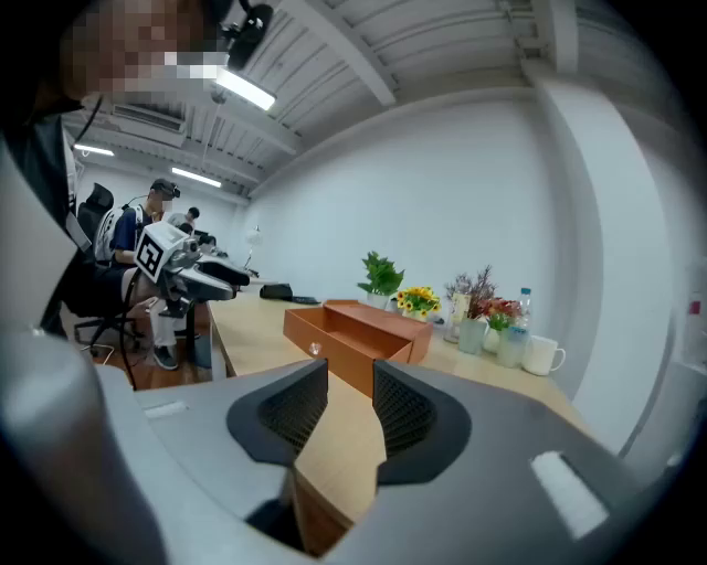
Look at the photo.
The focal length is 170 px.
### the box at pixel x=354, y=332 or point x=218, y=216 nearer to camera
The box at pixel x=354, y=332

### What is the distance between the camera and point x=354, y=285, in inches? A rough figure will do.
57 inches

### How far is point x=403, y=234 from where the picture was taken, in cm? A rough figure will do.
117 centimetres

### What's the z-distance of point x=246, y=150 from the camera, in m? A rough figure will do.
2.49 metres

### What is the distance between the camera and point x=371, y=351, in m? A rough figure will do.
0.34 metres

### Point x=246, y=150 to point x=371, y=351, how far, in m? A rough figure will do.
4.10 metres

